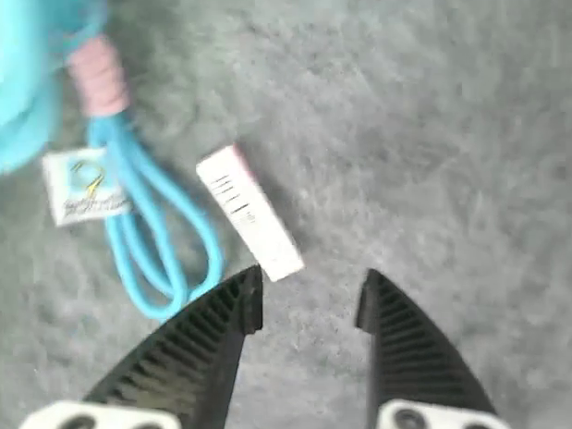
Operator: For my depth test, please say which of the surface at column 377, row 312 and the surface at column 103, row 73 is the farther object.
Robot: The surface at column 103, row 73.
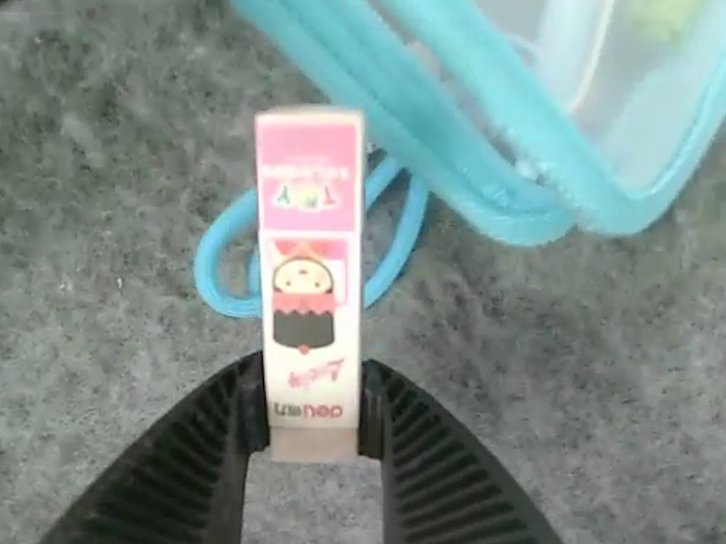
Operator: For my depth test, please say which of the pink-and-white eraser near column 308, row 263 and the surface at column 399, row 60 is the farther object.
Robot: The surface at column 399, row 60.
